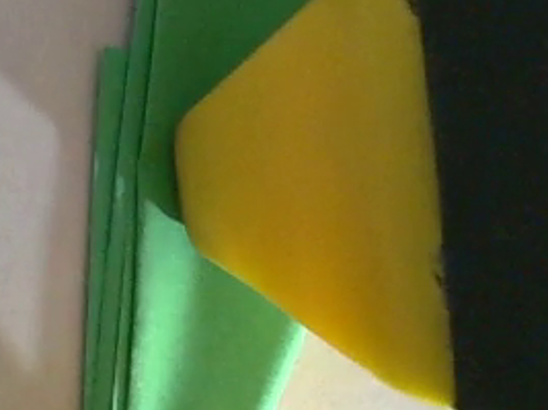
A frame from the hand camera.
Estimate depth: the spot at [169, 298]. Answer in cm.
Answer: I'd say 9.2 centimeters.
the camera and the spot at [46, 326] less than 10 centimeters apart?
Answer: Yes.
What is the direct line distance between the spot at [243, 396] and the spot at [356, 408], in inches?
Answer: About 0.9 inches.
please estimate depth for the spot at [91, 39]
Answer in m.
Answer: 0.085 meters.
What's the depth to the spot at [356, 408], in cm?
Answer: 11.6 centimeters or so.
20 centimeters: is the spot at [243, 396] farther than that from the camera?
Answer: No.
